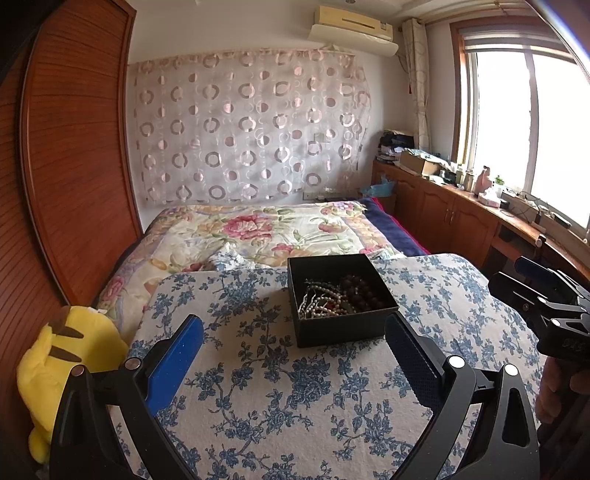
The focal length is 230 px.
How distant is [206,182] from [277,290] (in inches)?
74.89

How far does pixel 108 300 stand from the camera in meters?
0.566

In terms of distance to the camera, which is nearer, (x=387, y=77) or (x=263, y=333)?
(x=263, y=333)

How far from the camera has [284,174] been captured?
2.075 m

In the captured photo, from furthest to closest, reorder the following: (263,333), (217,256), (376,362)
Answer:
1. (217,256)
2. (263,333)
3. (376,362)

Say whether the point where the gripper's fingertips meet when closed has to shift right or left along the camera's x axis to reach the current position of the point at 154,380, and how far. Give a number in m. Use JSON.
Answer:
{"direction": "left", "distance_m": 0.049}

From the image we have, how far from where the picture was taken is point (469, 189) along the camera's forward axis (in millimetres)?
1326

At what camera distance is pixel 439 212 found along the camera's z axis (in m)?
1.408

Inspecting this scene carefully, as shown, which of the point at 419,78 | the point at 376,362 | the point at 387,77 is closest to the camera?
the point at 376,362

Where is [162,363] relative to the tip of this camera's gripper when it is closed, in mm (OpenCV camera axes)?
(-50, 7, -63)

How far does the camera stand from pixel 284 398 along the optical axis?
20.8 centimetres

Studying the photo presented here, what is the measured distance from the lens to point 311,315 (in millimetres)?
305

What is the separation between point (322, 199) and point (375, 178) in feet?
2.007

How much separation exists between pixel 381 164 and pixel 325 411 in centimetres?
226.5

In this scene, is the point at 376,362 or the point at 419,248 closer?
the point at 376,362

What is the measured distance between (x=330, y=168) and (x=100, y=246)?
1.991 m

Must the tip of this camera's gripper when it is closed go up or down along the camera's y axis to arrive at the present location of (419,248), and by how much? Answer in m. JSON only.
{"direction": "up", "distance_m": 0.050}

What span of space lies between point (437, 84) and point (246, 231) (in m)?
2.191

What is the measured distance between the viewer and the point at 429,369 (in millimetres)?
63

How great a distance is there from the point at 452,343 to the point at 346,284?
0.633 ft

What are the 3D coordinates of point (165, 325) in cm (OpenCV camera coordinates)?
(-19.1, 10.9, 28.5)

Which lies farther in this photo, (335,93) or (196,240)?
(335,93)

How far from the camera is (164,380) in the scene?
0.065 metres

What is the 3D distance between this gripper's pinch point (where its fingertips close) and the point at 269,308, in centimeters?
20.9

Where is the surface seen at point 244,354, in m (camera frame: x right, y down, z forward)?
(-0.063, 0.129, 0.259)

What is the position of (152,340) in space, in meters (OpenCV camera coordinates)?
(-0.200, 0.126, 0.257)

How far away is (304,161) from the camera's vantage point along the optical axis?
6.711 ft
